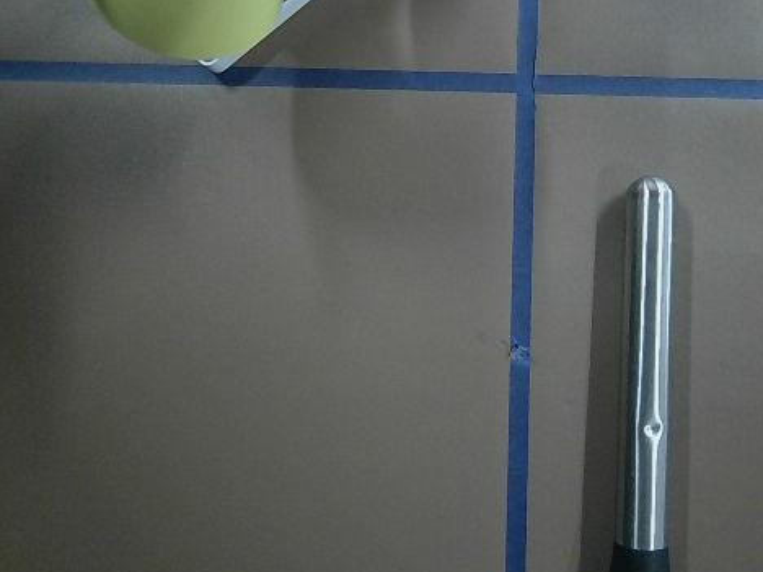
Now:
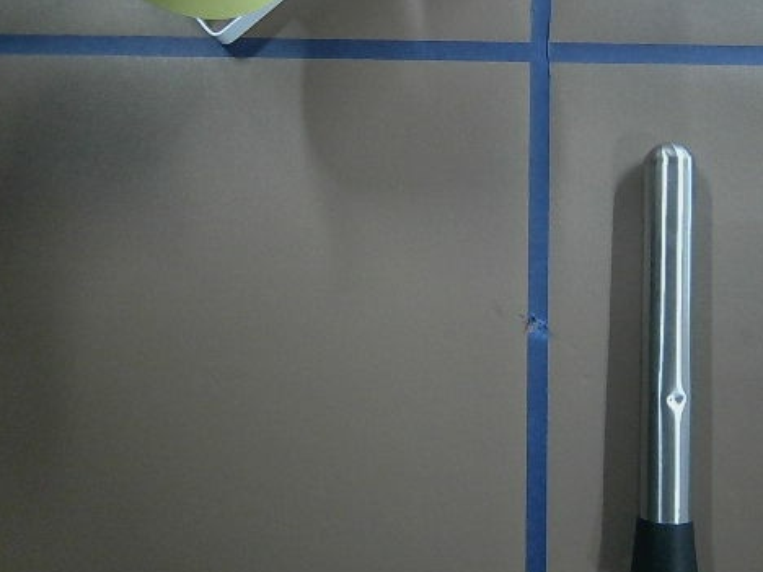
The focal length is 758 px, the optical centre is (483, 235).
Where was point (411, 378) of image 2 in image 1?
[396, 403]
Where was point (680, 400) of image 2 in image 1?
[657, 429]
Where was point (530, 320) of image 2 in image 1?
[513, 346]
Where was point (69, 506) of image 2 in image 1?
[61, 522]
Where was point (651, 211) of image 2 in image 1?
[632, 242]
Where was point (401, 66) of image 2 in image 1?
[390, 95]
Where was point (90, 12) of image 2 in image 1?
[85, 39]
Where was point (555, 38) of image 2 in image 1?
[541, 70]
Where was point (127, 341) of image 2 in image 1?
[119, 363]
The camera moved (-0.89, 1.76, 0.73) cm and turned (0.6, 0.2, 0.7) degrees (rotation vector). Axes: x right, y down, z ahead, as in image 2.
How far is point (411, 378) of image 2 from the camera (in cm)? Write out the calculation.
In image 1: (396, 403)
Lens distortion: small
Without the rotation = (396, 403) rotated by (-0.6, -0.2, -0.7) degrees = (395, 412)
Disparity in y = 412 − 378 = 34 px
Pixels from centre = 412 − 235 = 177 px
Depth = (focal length × move down − pixels from centre × move ahead) ÷ disparity = (758 × 1.76 − 177 × 0.73) ÷ 34 = (1334.08 − 129.21) ÷ 34 = 1204.87 ÷ 34 = 35.4 cm
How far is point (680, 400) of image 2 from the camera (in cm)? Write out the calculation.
In image 1: (657, 429)
Lens distortion: small
Without the rotation = (657, 429) rotated by (-0.6, -0.2, -0.7) degrees = (657, 435)
Disparity in y = 435 − 400 = 35 px
Pixels from centre = 435 − 235 = 200 px
Depth = (focal length × move down − pixels from centre × move ahead) ÷ disparity = (758 × 1.76 − 200 × 0.73) ÷ 35 = (1334.08 − 146) ÷ 35 = 1188.08 ÷ 35 = 33.9 cm
